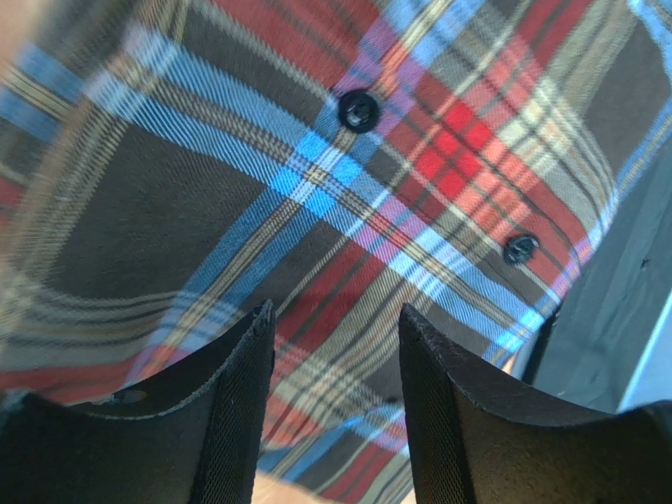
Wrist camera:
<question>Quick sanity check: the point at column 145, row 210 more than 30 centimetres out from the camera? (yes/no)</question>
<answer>no</answer>
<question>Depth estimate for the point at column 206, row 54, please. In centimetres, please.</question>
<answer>11.3 centimetres</answer>
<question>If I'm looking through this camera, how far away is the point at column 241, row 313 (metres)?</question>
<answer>0.159 metres</answer>
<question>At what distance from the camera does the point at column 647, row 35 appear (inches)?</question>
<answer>6.2 inches</answer>
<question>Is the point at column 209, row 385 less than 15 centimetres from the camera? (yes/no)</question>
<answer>yes</answer>
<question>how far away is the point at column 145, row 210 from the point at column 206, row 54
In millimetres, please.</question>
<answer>46 millimetres</answer>
